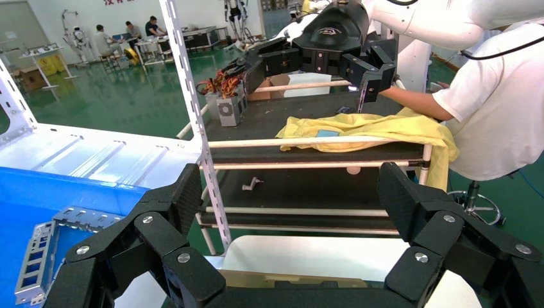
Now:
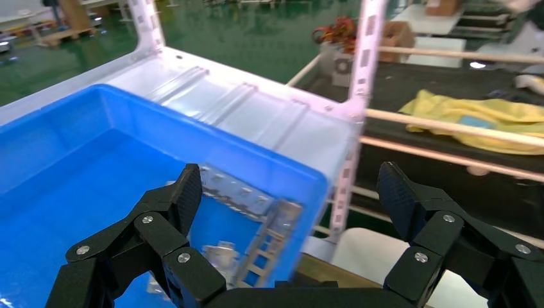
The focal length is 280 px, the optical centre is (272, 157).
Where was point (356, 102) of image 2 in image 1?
[198, 137]
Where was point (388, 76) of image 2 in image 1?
[267, 111]
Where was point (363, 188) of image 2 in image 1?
[267, 208]
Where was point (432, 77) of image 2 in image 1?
[299, 105]
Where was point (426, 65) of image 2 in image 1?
[295, 96]
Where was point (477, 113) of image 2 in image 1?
[327, 126]
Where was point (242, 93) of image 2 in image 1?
[112, 148]
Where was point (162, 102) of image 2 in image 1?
[36, 169]
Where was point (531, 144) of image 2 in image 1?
[359, 141]
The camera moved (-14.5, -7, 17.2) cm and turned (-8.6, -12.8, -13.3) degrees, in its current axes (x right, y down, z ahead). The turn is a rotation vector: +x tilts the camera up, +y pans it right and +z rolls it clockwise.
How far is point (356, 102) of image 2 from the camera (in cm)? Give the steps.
Same point in image 1: (198, 137)
Lens distortion: small
Without the rotation = (198, 137) rotated by (8.6, 12.8, 13.3) degrees = (272, 86)
Disparity in x = 272 - 356 = -84 px
Pixels from centre = 272 - 272 = 0 px
Depth = (focal length · move right - pixels from centre · move ahead) / disparity = (280 · (-14.5) - 0 · 17.2) / (-84) = (-4060 - 0) / (-84) = -4060 / (-84) = 48.3 cm
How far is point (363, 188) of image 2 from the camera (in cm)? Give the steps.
Same point in image 1: (267, 208)
Lens distortion: small
Without the rotation = (267, 208) rotated by (8.6, 12.8, 13.3) degrees = (323, 171)
Disparity in x = 323 - 363 = -40 px
Pixels from centre = 323 - 272 = 51 px
Depth = (focal length · move right - pixels from centre · move ahead) / disparity = (280 · (-14.5) - 51 · 17.2) / (-40) = (-4060 - 877.2) / (-40) = -4937.2 / (-40) = 123.4 cm
